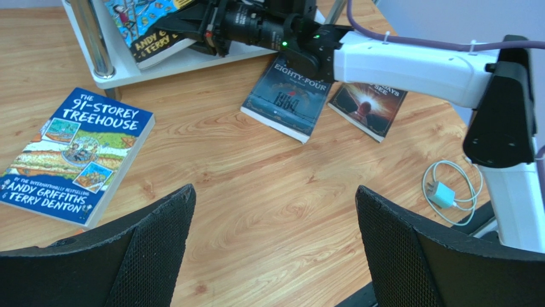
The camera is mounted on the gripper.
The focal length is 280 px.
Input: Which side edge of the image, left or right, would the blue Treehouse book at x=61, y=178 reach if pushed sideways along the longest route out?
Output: right
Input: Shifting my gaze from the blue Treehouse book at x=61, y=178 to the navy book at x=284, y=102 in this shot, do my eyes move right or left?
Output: right
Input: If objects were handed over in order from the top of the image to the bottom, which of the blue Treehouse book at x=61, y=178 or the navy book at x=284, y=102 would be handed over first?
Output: the navy book
